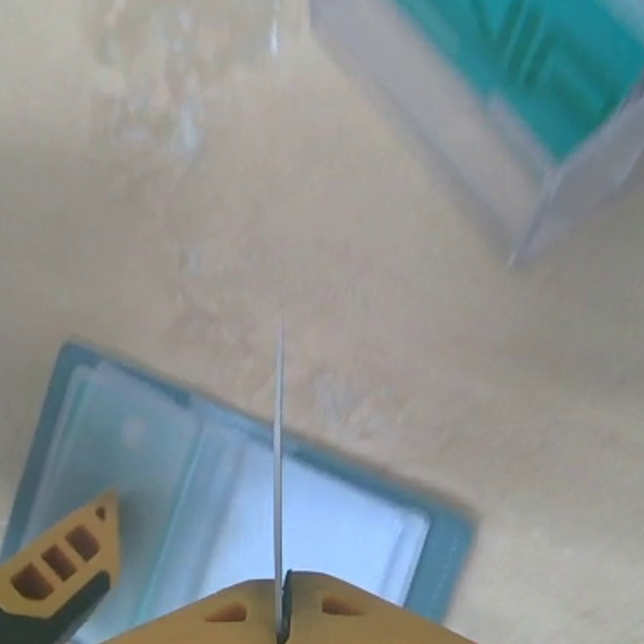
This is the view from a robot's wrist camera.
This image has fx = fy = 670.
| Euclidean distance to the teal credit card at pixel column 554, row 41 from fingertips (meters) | 0.129 |
